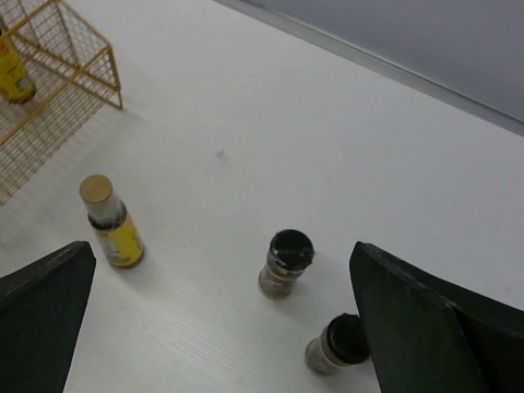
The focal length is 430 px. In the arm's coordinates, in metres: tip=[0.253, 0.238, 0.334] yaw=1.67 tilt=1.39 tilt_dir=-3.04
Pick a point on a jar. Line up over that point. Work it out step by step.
Jar: at (292, 252)
Spot straight below the gripper: (220, 377)
Offset right in the image ≈ 0.066 m
Offset up in the image ≈ 0.093 m
Image right, in the arm's axes = (cos(yaw), sin(yaw)) = (cos(1.67), sin(1.67)) = (-0.099, 0.995)
Image up, in the arm's axes = (-sin(yaw), cos(yaw)) = (-0.995, -0.099)
Move = offset right · image right + offset up · image up = 0.066 · (-0.099, 0.995) + 0.093 · (-0.995, -0.099) = (-0.099, 0.056) m
Target = tip + move = (0.253, 0.238) + (-0.099, 0.056) = (0.154, 0.294) m
Distance to move = √((-0.099)² + 0.056²) = 0.114 m
Lined up before the move (within 0.02 m)? 0.114 ≥ 0.02, so no
